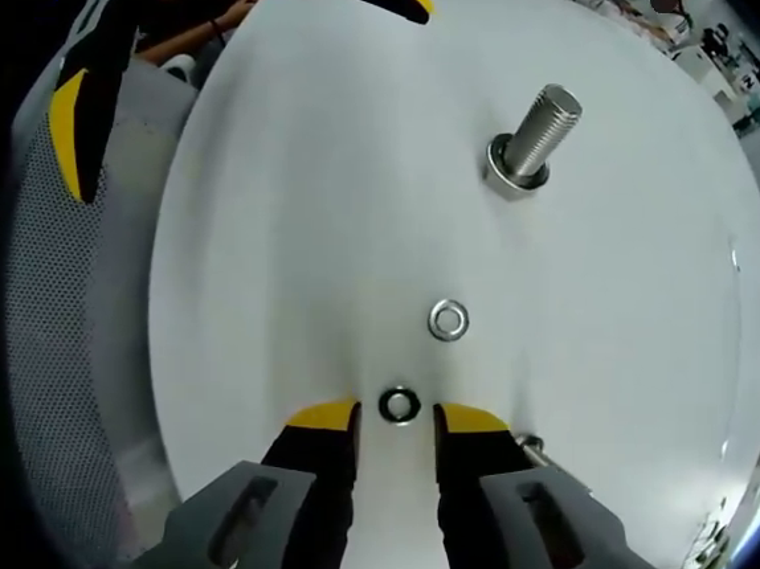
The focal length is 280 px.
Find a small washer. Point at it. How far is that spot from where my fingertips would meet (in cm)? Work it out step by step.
Where the fingertips would meet: pixel (393, 411), depth ≈ 12.5 cm
Small washer: pixel (448, 310), depth ≈ 12.9 cm
Ahead = object depth − fingertip depth = 12.9 − 12.5 = 0.4 cm
Right of the fingertips ≈ 2.5 cm
Down from the fingertips ≈ -4.9 cm
Straight-line distance = √(ahead² + right² + down²) = √(0.4² + 2.5² + (-4.9)²) = 5.5 cm
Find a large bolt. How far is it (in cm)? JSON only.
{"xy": [515, 170], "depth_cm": 12.0}
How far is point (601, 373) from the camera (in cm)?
12.0
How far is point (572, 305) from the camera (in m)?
0.127
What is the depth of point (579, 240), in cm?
13.3
